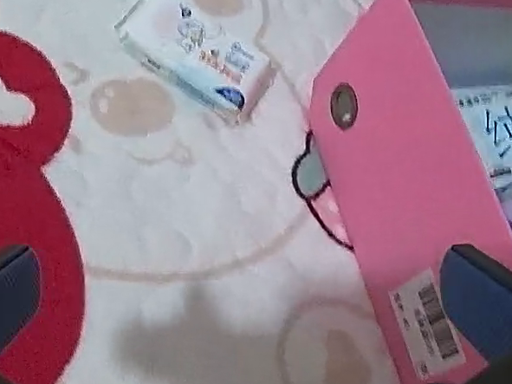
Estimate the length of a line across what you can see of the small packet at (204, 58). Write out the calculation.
Physical size ≈ 8.9 cm
Opposite edges: (132, 3), (257, 100)
Size in the image = √((257 − 132)² + (100 − 3)²) = 158 px
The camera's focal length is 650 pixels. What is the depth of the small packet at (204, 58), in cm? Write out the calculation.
Depth = focal length × physical size ÷ size in the image = 650 × 8.9 ÷ 158 = 36.6 cm
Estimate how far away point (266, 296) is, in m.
0.31
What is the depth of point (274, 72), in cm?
39.0
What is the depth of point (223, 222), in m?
0.33
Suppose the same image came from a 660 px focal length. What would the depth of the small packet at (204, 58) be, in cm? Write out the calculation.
Depth = focal length × physical size ÷ size in the image = 660 × 8.9 ÷ 158 = 37.2 cm
